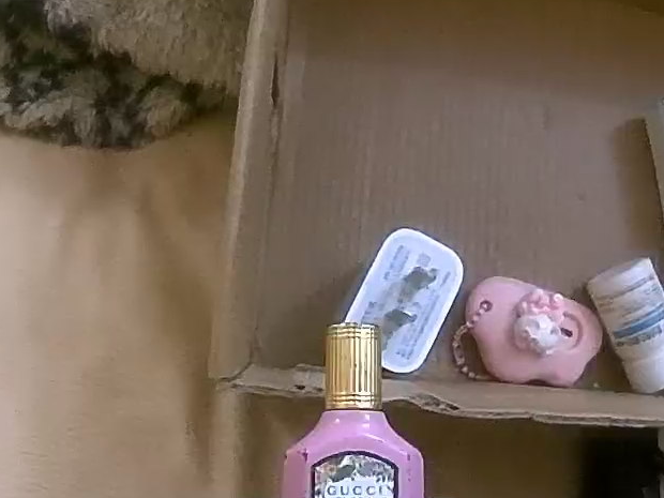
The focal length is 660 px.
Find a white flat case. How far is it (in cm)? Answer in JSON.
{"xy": [408, 303], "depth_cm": 19.7}
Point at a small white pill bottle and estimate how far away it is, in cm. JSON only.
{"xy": [638, 325], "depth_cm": 22.3}
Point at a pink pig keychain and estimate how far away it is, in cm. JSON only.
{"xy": [534, 332], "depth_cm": 22.2}
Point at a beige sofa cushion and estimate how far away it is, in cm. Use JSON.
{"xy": [15, 432], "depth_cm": 20.5}
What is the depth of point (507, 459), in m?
0.222
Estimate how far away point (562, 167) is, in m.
0.247
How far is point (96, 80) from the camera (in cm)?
23.8
